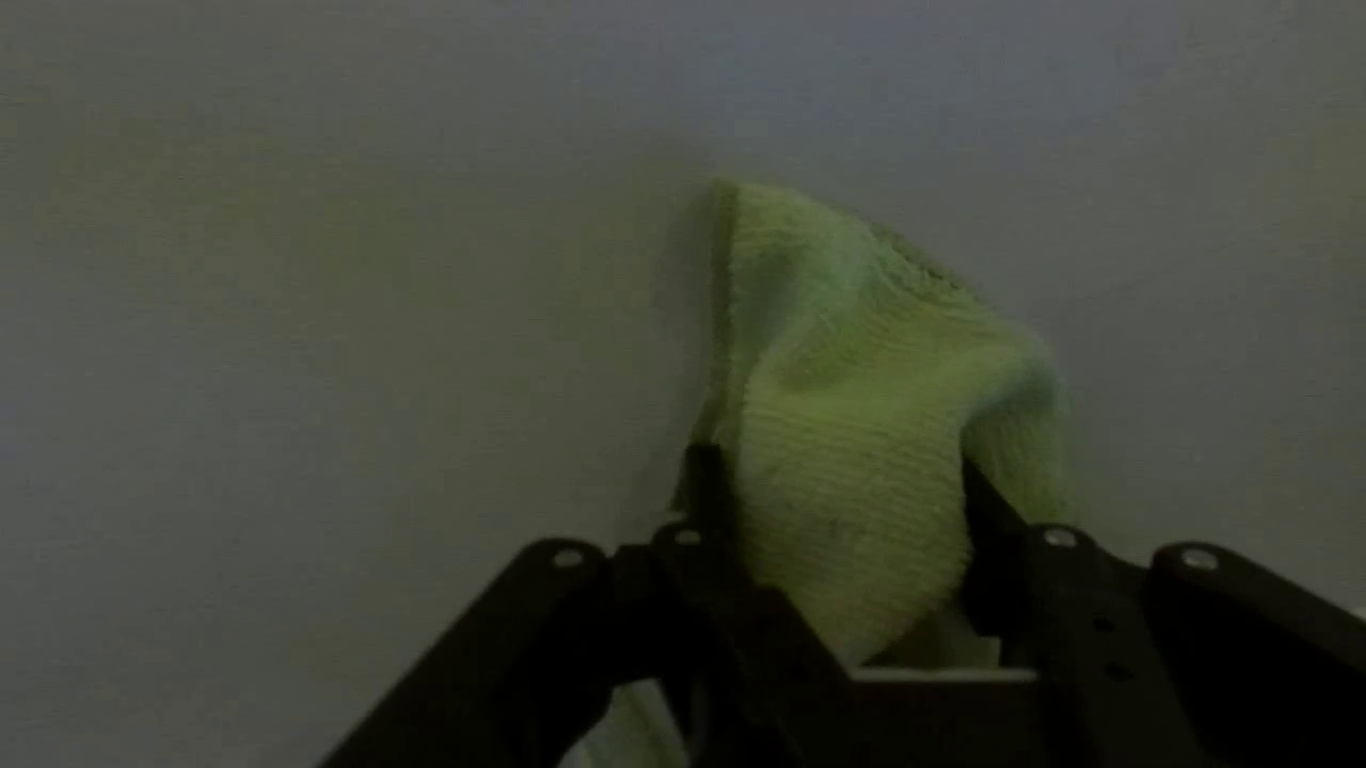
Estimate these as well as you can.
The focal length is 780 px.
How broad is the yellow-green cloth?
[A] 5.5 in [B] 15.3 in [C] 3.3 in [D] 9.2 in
[C] 3.3 in
